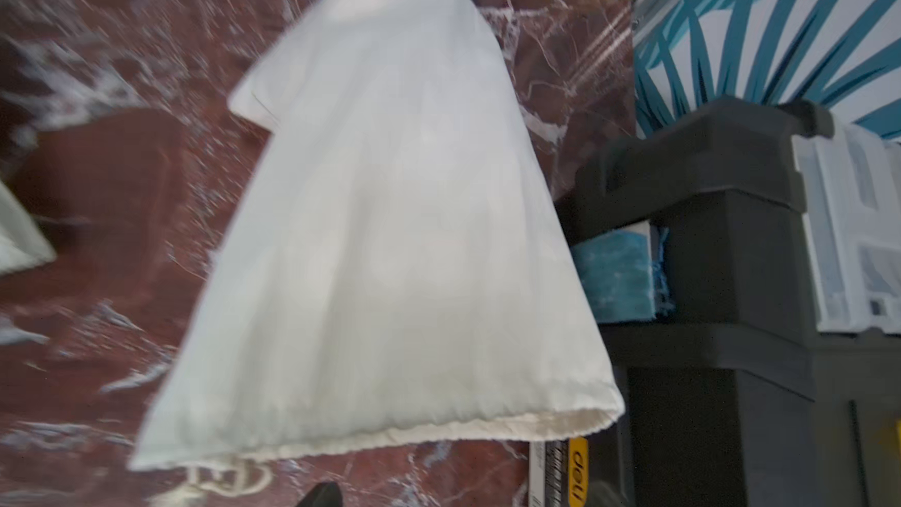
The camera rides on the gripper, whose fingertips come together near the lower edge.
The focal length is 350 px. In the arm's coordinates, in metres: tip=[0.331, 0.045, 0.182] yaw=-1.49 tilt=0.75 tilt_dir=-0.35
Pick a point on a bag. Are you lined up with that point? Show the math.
Bag: at (393, 319)
Going straight down, the gripper lands at: (379, 426)
Error right in the image ~ -0.018 m, ignoring height (the point only appears right of the landing spot because of the viewpoint)
Error up in the image ~ 0.050 m
Image right, in the arm's axes = (cos(yaw), sin(yaw)) = (cos(-1.49), sin(-1.49)) = (0.081, -0.997)
Image up, in the arm's axes = (-sin(yaw), cos(yaw)) = (0.997, 0.081)
Move = error right * image right + error up * image up = -0.018 * (0.081, -0.997) + 0.050 * (0.997, 0.081) = (0.048, 0.022) m
Goal = tip + move = (0.331, 0.045) + (0.048, 0.022) = (0.379, 0.067) m
Length of the move = sqrt(0.048**2 + 0.022**2) = 0.053 m
Lined up (within 0.02 m)? 0.053 >= 0.02, so no
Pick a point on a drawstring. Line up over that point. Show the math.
Drawstring: at (169, 504)
Going straight down, the gripper lands at: (379, 426)
Error right in the image ~ -0.118 m
Error up in the image ~ -0.037 m
Image right, in the arm's axes = (cos(yaw), sin(yaw)) = (cos(-1.49), sin(-1.49)) = (0.081, -0.997)
Image up, in the arm's axes = (-sin(yaw), cos(yaw)) = (0.997, 0.081)
Move = error right * image right + error up * image up = -0.118 * (0.081, -0.997) + (-0.037) * (0.997, 0.081) = (-0.046, 0.115) m
Goal = tip + move = (0.331, 0.045) + (-0.046, 0.115) = (0.285, 0.160) m
Length of the move = sqrt((-0.046)**2 + 0.115**2) = 0.124 m
Lined up before the move (within 0.02 m)? 0.124 >= 0.02, so no
